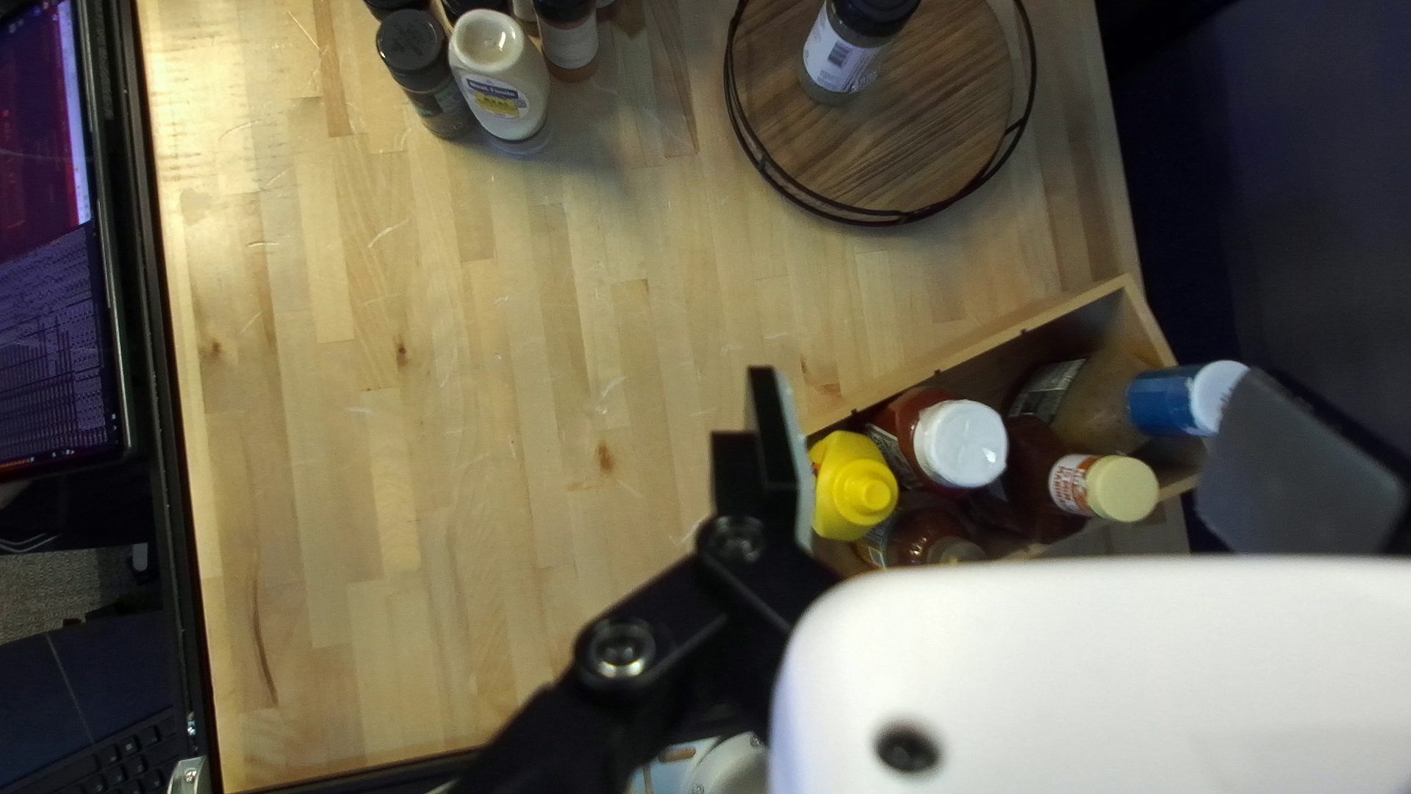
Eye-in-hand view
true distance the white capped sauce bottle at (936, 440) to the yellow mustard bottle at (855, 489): 0.056 meters
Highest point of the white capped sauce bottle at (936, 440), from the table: 0.161 meters
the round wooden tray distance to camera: 0.609 meters
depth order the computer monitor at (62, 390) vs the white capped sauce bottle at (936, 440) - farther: the computer monitor
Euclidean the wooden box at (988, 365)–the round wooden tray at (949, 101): 0.210 meters
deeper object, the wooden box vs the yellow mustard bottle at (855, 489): the wooden box
